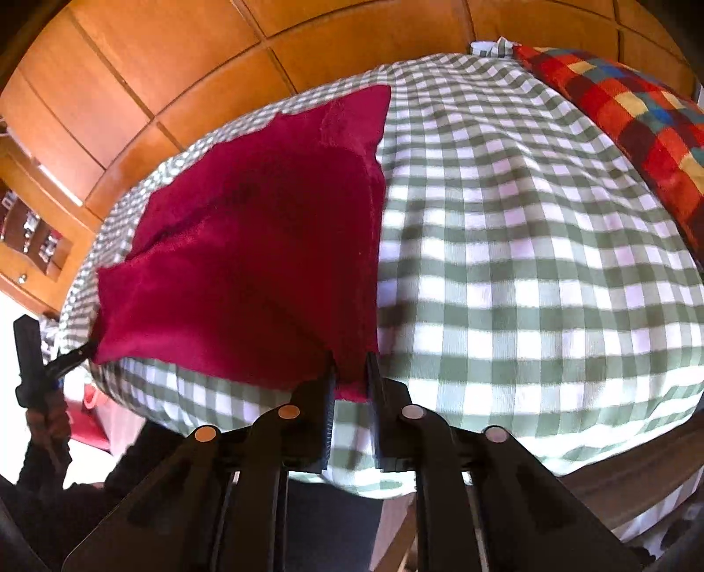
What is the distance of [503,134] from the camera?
187 millimetres

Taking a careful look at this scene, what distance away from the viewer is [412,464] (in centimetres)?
6.3

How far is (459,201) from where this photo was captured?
17.6 cm

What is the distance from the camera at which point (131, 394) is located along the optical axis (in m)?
0.21

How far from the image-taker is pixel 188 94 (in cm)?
42.8

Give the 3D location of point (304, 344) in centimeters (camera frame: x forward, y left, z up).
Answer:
(14.5, 2.6, -2.8)

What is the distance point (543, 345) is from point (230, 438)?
0.478 ft

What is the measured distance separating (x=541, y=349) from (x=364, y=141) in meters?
0.21

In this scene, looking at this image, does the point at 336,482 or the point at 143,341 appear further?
the point at 143,341

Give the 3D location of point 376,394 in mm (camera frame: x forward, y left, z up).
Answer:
(88, -8, -35)

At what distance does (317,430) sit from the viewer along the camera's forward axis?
72 mm

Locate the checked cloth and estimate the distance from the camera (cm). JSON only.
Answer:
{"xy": [528, 263], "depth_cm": 13.3}

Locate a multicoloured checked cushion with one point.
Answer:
(637, 123)

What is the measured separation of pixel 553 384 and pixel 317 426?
0.387 feet

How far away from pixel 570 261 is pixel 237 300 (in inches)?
8.36

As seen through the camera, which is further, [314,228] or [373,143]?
[373,143]

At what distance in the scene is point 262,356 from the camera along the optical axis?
0.491 feet

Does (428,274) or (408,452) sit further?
(428,274)

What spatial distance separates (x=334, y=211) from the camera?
0.553 ft
